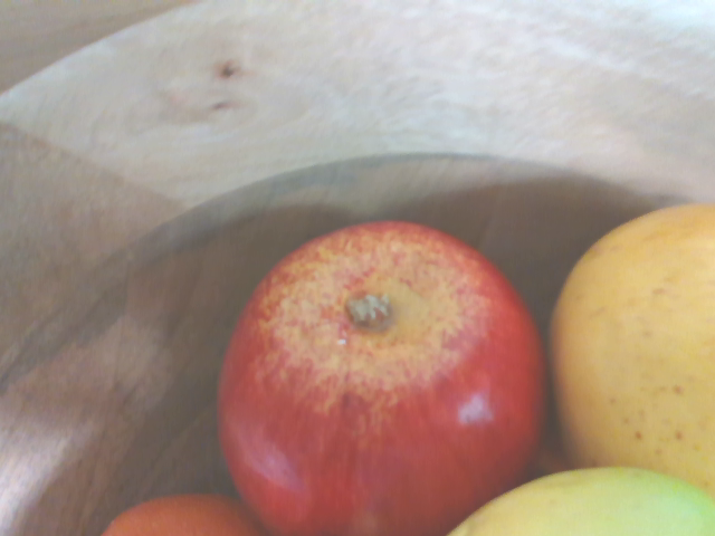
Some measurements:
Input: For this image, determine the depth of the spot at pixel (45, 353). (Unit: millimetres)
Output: 169
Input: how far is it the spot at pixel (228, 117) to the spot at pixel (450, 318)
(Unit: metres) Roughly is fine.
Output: 0.07
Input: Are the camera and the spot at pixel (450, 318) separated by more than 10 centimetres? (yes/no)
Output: Yes.
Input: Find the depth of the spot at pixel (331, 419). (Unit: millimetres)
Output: 135
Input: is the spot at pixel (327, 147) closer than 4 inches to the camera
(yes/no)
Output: No.
